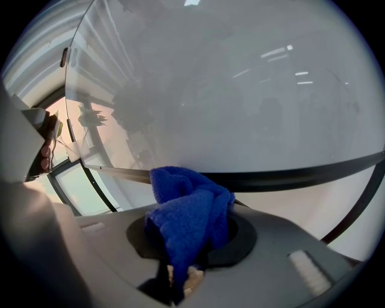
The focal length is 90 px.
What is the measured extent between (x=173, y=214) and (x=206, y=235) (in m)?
0.035

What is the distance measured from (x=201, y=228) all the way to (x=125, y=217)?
6.3 cm

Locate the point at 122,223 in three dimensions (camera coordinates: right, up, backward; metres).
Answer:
(-0.053, -0.053, -0.048)

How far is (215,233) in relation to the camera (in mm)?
59

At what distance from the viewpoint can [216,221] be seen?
6.5 cm

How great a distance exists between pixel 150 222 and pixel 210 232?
4.8cm

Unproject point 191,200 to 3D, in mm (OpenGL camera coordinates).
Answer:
(-1, -36, -66)

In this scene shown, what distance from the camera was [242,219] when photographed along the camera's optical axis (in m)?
0.059

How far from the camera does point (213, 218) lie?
0.216ft

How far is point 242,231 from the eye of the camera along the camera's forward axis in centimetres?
4.7

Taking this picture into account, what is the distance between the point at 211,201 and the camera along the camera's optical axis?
7.3 cm

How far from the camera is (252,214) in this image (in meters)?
0.061

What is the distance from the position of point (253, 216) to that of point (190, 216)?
0.173 feet

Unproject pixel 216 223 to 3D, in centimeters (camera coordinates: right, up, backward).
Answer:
(1.9, -5.9, -6.4)

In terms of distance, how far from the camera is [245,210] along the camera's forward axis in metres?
0.068

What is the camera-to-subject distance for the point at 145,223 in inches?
2.18
